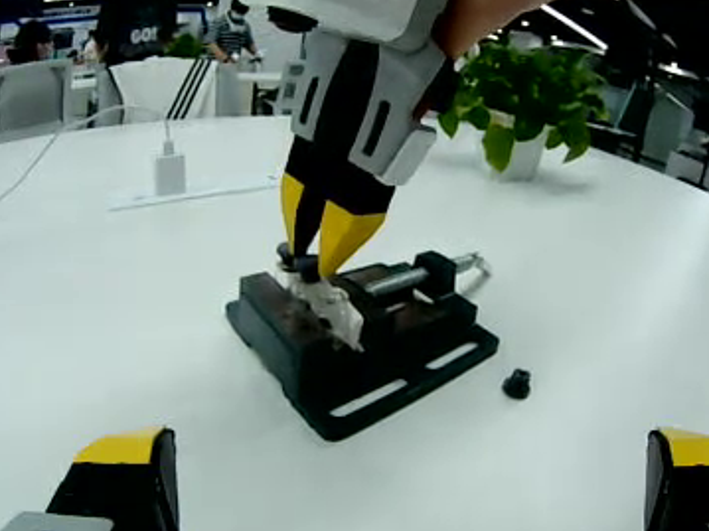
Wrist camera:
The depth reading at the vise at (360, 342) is 23.1 cm.
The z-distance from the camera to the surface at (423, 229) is 47.5 cm.
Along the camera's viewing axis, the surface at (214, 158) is 66.7 cm out.
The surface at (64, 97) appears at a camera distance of 155.6 cm.
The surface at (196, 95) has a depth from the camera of 107.4 cm.
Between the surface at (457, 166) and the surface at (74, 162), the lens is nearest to the surface at (74, 162).
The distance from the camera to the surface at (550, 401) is 23.7 cm.
